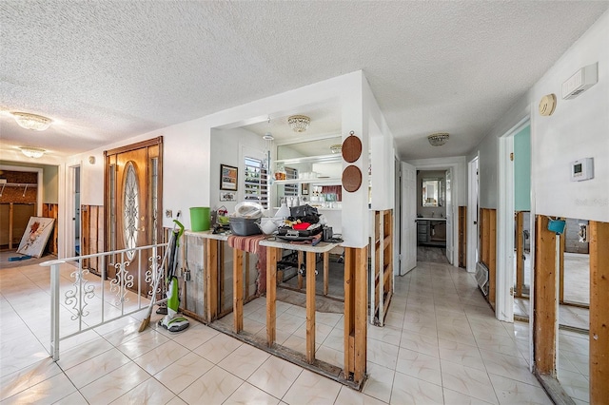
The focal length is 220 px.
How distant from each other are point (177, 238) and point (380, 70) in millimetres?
2582

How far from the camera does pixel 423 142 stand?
3732mm

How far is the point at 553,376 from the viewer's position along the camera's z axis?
1.70 meters

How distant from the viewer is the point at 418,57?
5.02 ft

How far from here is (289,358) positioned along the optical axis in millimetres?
1899

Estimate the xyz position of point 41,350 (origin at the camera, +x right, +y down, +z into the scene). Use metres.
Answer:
(-2.44, 1.37, 2.03)

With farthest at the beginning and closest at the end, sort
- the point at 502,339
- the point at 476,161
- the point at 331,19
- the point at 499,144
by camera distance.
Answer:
the point at 476,161, the point at 499,144, the point at 502,339, the point at 331,19

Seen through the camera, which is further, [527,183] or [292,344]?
[527,183]

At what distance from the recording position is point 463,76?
177cm

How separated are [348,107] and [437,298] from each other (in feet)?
9.76

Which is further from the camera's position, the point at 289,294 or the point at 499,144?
the point at 289,294

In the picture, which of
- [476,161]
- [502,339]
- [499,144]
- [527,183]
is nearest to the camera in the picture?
[502,339]

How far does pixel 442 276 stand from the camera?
404 cm

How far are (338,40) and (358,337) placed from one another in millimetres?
2084

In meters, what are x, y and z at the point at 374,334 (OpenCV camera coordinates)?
(0.74, 1.39, 2.31)

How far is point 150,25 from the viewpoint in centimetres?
125

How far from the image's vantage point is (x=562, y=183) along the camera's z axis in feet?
4.96

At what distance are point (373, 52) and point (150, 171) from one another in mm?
3268

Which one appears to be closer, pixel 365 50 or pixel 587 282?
pixel 365 50

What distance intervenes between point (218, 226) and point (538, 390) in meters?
3.03

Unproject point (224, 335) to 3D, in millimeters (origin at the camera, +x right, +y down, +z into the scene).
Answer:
(-834, 1377, 2271)

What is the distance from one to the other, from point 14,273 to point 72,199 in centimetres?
165

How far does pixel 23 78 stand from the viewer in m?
1.79
